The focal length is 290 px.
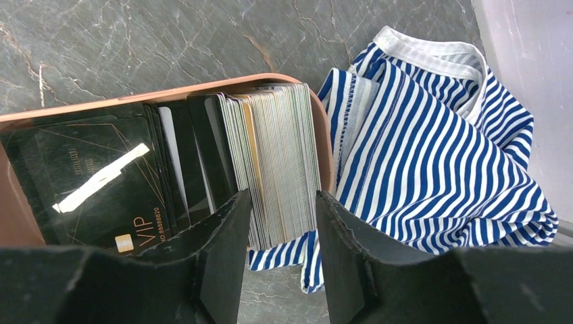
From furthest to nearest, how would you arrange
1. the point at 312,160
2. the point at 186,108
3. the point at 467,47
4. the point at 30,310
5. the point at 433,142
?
1. the point at 467,47
2. the point at 433,142
3. the point at 186,108
4. the point at 312,160
5. the point at 30,310

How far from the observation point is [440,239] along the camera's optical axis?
0.860 feet

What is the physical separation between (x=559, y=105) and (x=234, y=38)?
30.9 centimetres

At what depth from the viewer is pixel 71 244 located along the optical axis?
16.9cm

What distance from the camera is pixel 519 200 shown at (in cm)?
24.5

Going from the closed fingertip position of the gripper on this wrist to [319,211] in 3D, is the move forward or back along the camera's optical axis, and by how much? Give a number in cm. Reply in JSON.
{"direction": "back", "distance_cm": 2.7}

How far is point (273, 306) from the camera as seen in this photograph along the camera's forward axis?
9.87 inches

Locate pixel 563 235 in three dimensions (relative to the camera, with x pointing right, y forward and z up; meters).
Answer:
(0.335, 0.348, -0.088)

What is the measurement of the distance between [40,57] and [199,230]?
146mm

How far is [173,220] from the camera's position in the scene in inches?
7.40

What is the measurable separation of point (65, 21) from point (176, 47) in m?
0.057

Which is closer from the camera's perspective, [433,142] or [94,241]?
[94,241]

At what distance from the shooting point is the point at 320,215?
121mm

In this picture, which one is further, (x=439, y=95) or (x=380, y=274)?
(x=439, y=95)

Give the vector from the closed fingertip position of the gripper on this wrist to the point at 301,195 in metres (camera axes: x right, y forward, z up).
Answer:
(0.011, 0.015, -0.001)

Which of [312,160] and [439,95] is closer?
[312,160]

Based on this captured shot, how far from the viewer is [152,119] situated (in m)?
0.172

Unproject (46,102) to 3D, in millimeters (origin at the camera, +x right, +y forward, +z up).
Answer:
(-133, 162, 34)

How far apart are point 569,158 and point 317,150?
0.997 feet

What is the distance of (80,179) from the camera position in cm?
16.2

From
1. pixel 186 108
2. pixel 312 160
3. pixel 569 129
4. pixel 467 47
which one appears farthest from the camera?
pixel 569 129

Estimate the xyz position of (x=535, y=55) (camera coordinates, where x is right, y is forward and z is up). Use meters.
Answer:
(0.230, 0.266, 0.099)

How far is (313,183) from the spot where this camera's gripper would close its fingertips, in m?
0.024

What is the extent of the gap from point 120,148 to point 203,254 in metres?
0.127

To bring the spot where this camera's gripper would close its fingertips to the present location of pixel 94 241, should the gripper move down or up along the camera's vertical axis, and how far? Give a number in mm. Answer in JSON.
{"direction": "down", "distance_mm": 30}

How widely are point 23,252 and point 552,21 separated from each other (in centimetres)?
34.9

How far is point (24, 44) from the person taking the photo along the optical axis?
153mm
